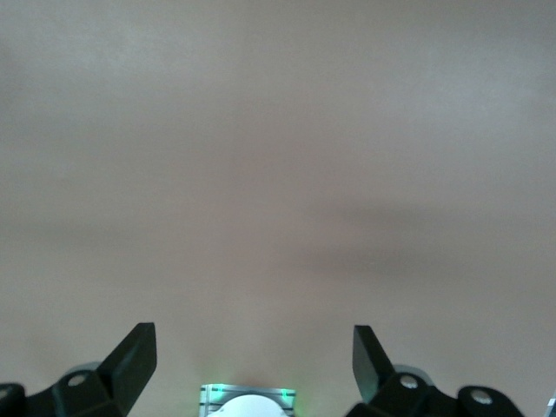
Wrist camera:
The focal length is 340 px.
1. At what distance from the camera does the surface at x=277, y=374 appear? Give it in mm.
664 mm
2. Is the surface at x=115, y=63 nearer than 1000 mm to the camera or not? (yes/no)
yes
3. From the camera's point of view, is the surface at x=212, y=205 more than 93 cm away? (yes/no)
no
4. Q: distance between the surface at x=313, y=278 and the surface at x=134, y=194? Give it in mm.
344 mm
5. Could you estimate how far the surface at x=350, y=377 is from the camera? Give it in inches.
26.5 in
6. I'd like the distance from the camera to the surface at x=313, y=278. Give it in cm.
61.5 cm
